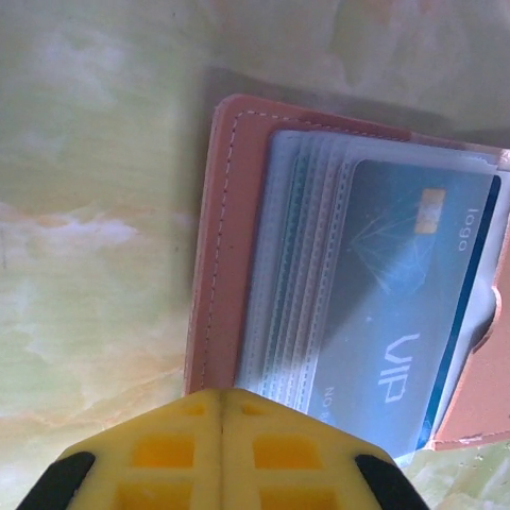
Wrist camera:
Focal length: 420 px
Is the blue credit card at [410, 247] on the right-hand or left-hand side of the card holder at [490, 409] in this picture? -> Left.
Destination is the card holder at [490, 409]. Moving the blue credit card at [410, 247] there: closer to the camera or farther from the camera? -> Farther.
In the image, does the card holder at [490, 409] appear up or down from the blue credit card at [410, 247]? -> Down.
